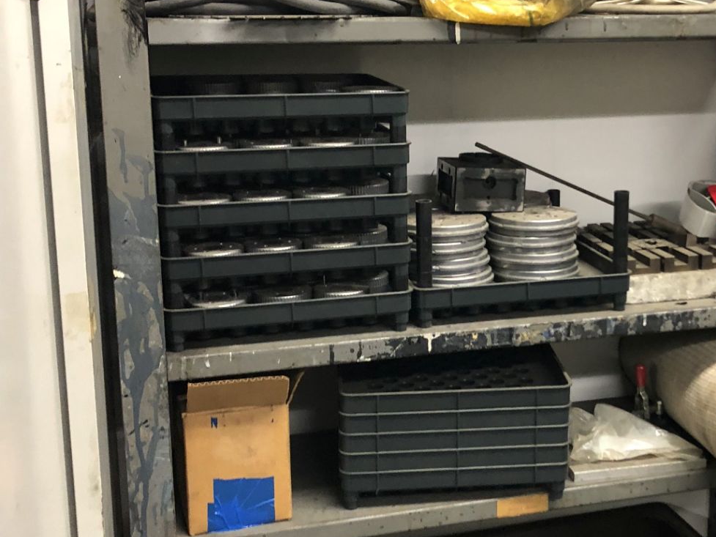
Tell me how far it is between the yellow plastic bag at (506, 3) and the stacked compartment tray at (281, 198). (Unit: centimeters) ~37.6 cm
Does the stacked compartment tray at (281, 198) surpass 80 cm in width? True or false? False
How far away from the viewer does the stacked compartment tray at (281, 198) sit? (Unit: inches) ~73.9 in
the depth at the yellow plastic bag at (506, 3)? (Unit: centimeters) ~187.3 cm
